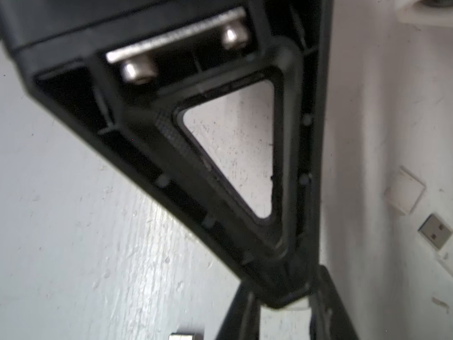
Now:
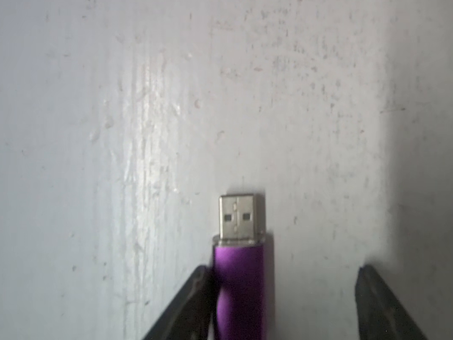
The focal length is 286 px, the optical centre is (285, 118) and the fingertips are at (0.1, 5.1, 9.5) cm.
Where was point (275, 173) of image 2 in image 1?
[214, 314]
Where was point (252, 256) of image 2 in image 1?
out of view
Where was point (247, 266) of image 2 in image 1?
out of view
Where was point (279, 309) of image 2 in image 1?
out of view
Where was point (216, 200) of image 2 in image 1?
[168, 337]
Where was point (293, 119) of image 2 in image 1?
[231, 273]
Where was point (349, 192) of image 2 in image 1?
[268, 332]
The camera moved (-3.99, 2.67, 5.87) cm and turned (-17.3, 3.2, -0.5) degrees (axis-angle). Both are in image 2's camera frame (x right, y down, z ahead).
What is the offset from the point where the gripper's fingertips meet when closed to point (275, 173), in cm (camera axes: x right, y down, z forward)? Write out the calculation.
Same point in image 1: (214, 314)
Lens distortion: small
With the camera's turn undone = (214, 314) rotated by (17.3, -3.2, 0.5) degrees = (207, 207)
Parallax in x = 207 - 275 = -68 px
Pixels from centre = 207 - 285 = -78 px
Depth = (focal length * move right - pixels from centre * move ahead) / parallax = (286 * (-3.99) - (-78) * 5.87) / (-68) = (-1141.14 - (-457.86)) / (-68) = -683.28 / (-68) = 10.0 cm
Right of the camera = (x - centre x) * depth / focal length = (275 - 285) * 10.0 / 286 = -0.3 cm
Down from the camera = (y - centre y) * depth / focal length = (173 - 118) * 10.0 / 286 = 1.9 cm
From the fingertips = (right, down, depth) - fingertips = (-0.3, 1.9, 10.0) - (0.1, 5.1, 9.5) = (-0.4, -3.2, 0.5) cm
Would the fingertips close on that exact spot? no
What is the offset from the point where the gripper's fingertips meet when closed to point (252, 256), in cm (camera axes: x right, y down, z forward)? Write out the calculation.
Same point in image 1: out of view, so can't triangulate
Depth ≈ 9.3 cm
Right of the camera ≈ -1.1 cm
Down from the camera ≈ 4.2 cm
From the fingertips = (right, down, depth) - fingertips = (-1.1, 4.2, 9.3) - (0.1, 5.1, 9.5) = (-1.2, -0.9, -0.2) cm
Would the fingertips close on that exact spot? yes
